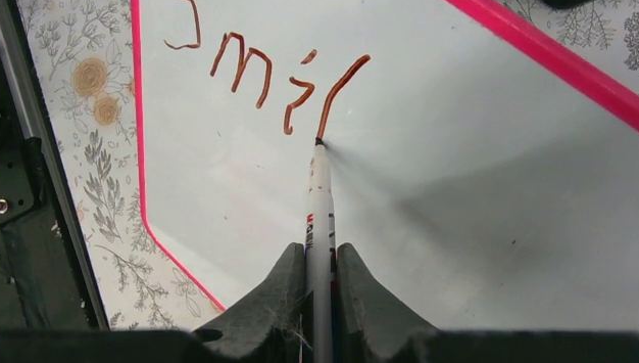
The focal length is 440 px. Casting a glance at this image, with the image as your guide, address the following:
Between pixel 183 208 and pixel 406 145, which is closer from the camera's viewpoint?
pixel 406 145

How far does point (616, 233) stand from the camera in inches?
4.91

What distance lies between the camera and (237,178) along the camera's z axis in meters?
0.245

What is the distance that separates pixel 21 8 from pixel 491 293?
0.533 meters

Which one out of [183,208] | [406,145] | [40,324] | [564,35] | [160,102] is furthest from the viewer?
[40,324]

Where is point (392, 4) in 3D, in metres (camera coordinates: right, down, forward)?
(0.022, -0.053, 0.135)

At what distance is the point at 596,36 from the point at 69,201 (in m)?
0.489

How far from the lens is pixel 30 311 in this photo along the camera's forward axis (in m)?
0.415

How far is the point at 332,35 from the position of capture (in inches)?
6.09

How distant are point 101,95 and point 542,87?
420 millimetres

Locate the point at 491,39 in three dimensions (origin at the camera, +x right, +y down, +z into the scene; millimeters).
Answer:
(47, -38, 121)

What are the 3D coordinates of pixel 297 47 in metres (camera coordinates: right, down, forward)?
(-0.008, -0.050, 0.168)

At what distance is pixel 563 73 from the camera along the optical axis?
11.3cm

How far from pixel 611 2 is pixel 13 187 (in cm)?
55.5

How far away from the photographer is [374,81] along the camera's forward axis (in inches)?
6.05

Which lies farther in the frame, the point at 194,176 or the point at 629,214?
the point at 194,176

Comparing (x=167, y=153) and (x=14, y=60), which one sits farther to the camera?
(x=14, y=60)

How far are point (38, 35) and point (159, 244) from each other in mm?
274

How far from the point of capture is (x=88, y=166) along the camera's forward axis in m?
0.426

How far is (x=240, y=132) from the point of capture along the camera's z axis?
0.722ft

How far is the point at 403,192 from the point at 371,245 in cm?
4.0

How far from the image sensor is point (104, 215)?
1.361 ft

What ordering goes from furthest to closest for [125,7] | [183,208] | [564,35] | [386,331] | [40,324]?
[125,7]
[40,324]
[564,35]
[183,208]
[386,331]
